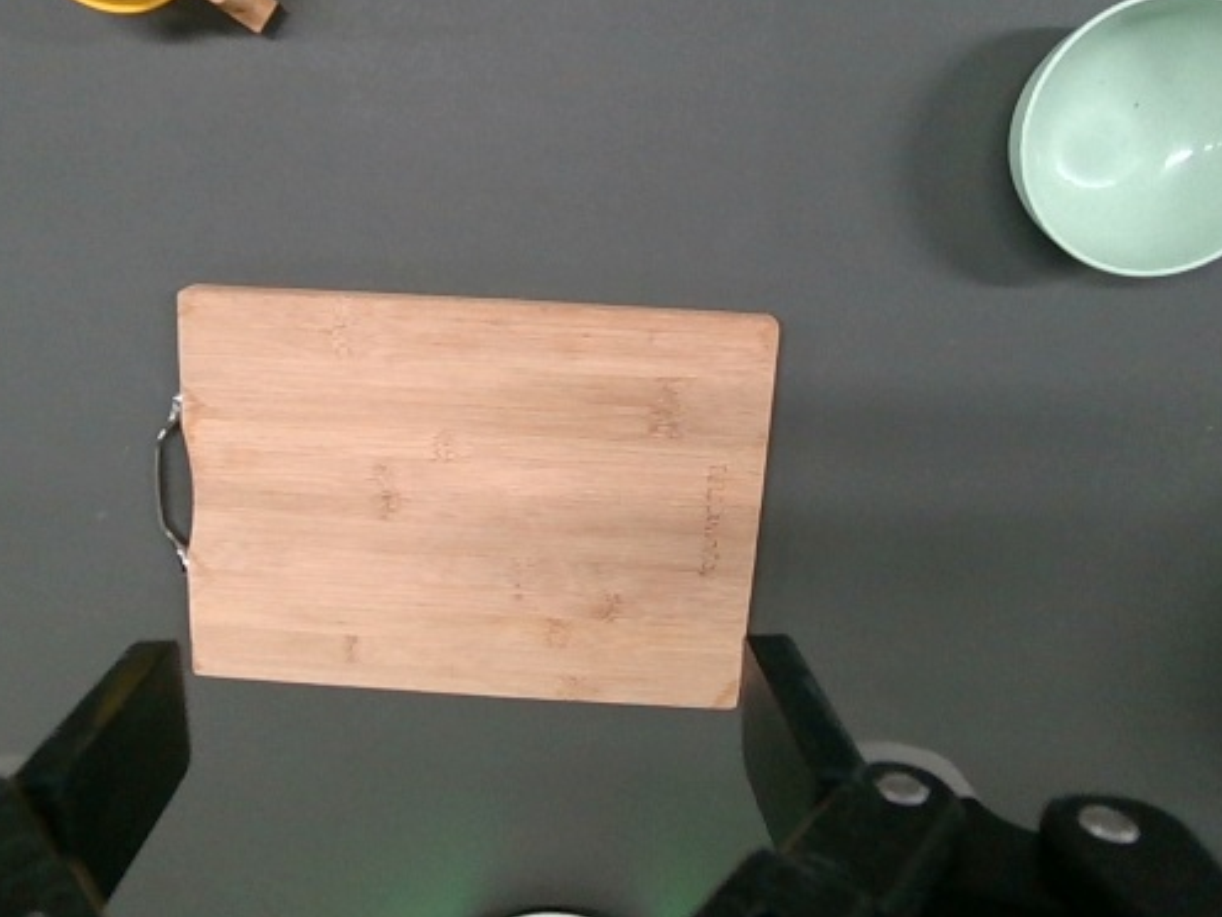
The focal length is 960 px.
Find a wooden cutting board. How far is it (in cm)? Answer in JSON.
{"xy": [457, 494], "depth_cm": 54.5}
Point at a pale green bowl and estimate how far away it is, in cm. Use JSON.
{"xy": [1164, 119], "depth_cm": 49.0}
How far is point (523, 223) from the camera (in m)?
0.520
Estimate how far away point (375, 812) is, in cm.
60.2
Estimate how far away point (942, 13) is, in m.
0.490
